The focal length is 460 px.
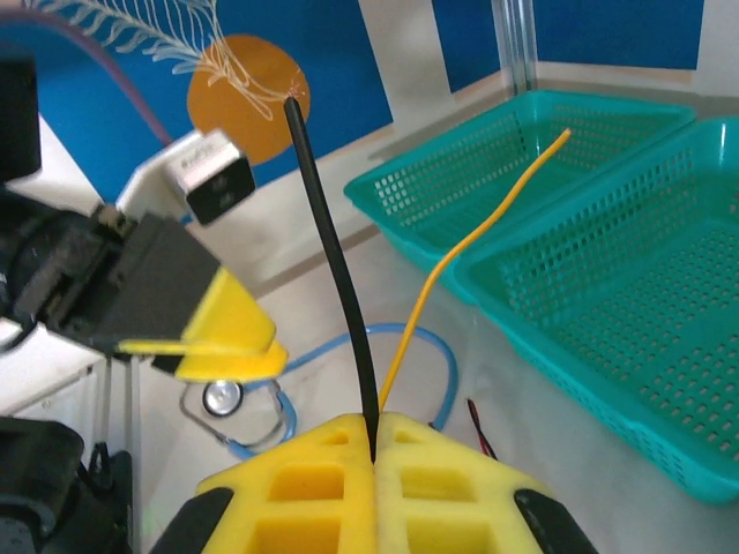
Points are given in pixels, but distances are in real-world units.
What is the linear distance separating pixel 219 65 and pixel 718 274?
1.966 feet

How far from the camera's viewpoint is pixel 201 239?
64.8cm

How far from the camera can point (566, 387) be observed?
1.194 feet

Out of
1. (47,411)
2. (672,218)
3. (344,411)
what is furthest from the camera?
(47,411)

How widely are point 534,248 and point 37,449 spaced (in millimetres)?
446

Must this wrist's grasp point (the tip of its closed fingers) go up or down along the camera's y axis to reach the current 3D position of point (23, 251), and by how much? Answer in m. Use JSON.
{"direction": "up", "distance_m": 0.046}

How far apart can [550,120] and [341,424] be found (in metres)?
0.696

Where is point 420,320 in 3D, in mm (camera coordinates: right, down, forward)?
(61, 49, 518)

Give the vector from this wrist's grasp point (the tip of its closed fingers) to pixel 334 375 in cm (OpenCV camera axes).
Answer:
(-3.7, 7.3, 39.8)

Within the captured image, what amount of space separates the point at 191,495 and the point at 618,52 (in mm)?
723

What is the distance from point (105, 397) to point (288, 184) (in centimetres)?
37.9

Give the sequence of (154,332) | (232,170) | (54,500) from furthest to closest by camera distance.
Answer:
1. (54,500)
2. (232,170)
3. (154,332)

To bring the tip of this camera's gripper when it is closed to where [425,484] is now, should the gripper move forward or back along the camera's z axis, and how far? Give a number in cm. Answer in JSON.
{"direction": "back", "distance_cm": 2.1}

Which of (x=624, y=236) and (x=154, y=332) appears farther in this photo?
(x=624, y=236)

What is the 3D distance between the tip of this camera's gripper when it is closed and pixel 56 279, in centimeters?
16.4

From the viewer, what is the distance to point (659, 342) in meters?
0.393

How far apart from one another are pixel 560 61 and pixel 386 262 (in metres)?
0.405

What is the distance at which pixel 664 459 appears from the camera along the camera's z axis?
0.287 m

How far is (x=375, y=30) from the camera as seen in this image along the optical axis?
0.627m

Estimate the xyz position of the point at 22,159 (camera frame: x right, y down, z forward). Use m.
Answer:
(-0.166, -0.057, 0.217)

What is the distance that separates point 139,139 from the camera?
55.7 cm

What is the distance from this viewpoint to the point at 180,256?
0.191 metres

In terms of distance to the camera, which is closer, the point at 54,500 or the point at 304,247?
the point at 54,500

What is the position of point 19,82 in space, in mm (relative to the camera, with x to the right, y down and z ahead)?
(-156, -87, 202)

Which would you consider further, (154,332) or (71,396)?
(71,396)

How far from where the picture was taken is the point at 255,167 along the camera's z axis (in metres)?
0.637

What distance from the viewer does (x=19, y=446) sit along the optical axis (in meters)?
0.340
